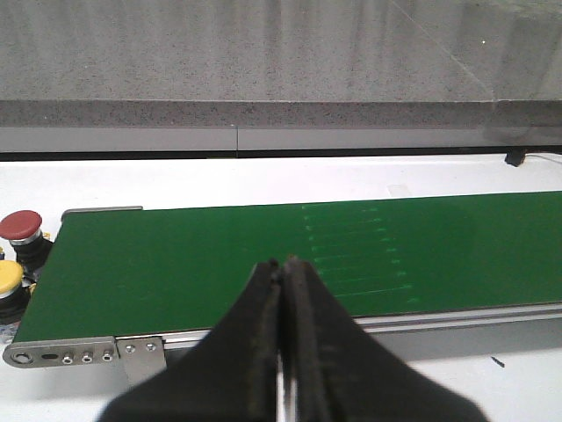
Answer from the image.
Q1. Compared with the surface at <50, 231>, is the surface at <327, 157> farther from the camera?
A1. yes

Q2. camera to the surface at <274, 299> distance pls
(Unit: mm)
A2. 97

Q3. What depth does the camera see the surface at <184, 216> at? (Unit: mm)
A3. 439

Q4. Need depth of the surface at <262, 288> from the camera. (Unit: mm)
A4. 100

